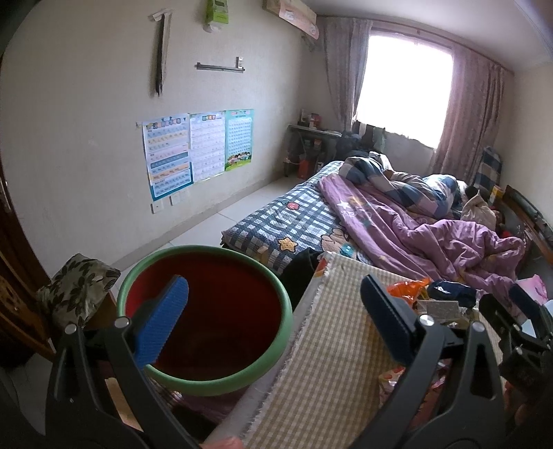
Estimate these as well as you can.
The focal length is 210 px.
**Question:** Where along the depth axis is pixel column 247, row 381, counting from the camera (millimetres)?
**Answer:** 176 millimetres or so.

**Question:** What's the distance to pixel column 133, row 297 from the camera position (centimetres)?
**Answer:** The camera is 25.0 centimetres from pixel column 133, row 297.

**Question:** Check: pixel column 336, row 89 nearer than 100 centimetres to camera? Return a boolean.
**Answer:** false

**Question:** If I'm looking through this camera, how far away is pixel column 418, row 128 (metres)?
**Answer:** Around 2.119 metres.

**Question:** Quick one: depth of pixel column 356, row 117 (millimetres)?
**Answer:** Depth: 2486 millimetres.

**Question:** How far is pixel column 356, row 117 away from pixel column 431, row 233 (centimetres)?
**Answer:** Around 215.6 centimetres, point to point.

